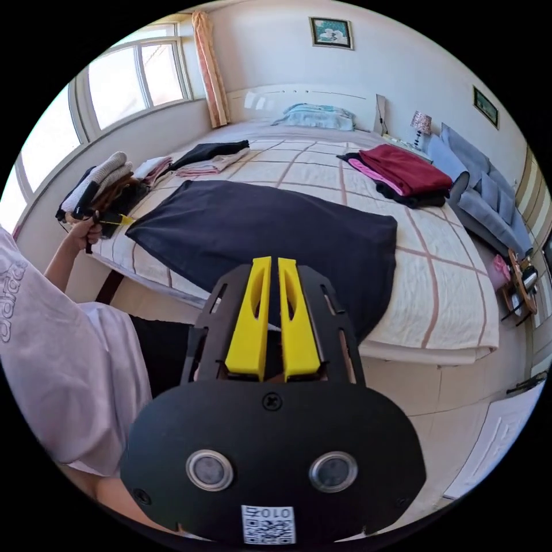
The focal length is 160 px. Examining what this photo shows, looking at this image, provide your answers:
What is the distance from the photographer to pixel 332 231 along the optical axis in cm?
31.2

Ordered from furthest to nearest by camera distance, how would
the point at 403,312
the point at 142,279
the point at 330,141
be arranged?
the point at 330,141, the point at 142,279, the point at 403,312

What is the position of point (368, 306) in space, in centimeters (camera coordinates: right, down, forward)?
(15.5, 4.2, 23.9)

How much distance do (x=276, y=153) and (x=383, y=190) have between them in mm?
530

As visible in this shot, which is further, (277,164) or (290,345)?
(277,164)

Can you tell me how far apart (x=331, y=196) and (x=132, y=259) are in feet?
2.15

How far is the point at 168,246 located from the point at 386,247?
0.49 metres

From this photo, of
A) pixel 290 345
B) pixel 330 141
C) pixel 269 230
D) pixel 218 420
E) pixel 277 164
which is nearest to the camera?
pixel 218 420

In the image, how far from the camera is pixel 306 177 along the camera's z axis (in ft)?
1.55

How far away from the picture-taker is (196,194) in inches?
16.76

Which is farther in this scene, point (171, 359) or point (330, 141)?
point (330, 141)

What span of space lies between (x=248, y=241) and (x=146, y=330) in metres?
0.31

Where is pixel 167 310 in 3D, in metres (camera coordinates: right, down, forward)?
(-0.765, 0.210, 0.988)

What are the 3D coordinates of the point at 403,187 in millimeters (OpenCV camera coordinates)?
(393, -281, 344)

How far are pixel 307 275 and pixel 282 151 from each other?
2.817 feet

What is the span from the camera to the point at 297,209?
1.123ft

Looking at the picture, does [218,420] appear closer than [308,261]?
Yes

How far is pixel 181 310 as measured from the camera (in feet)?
3.22

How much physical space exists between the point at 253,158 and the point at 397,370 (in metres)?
1.33

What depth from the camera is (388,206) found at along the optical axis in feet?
1.22

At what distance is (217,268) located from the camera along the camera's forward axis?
310 mm

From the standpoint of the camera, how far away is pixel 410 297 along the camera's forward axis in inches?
9.11

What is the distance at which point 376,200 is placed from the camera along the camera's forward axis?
1.277 feet
